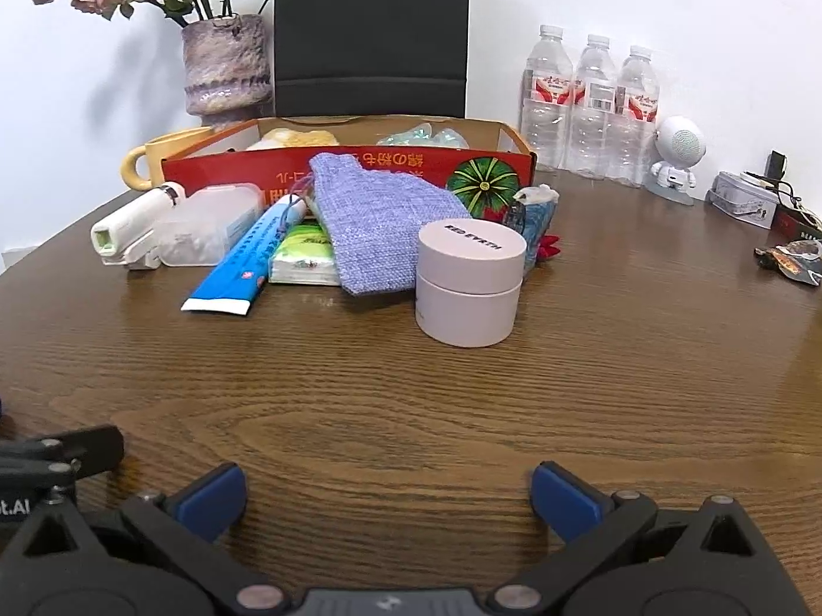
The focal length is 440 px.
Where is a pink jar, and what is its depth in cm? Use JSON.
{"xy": [469, 287], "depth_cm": 19.8}
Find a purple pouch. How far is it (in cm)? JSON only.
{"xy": [378, 216], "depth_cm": 23.7}
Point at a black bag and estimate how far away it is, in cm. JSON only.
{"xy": [369, 27], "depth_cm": 42.0}
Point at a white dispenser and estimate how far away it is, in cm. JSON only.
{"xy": [125, 228], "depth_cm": 26.1}
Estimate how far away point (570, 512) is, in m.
0.103
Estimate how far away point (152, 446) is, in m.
0.166
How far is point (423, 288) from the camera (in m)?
0.214
